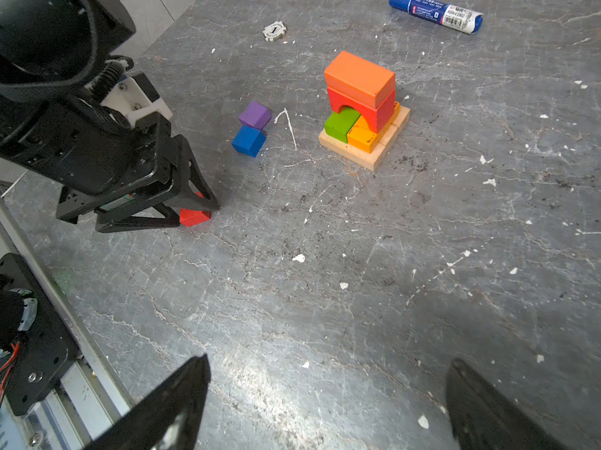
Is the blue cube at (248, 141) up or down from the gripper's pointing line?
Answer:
up
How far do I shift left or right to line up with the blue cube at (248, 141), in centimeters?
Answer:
left 9.1 cm
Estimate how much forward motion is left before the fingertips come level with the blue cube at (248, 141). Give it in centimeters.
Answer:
25.6 cm
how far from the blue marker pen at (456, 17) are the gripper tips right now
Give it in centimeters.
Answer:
39.1 cm
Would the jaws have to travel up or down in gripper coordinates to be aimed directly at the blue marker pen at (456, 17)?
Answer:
up
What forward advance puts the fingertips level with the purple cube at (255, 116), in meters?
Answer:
0.283 m
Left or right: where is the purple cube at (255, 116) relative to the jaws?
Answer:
left
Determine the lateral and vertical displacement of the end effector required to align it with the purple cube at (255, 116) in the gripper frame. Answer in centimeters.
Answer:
left 8.5 cm / up 5.8 cm
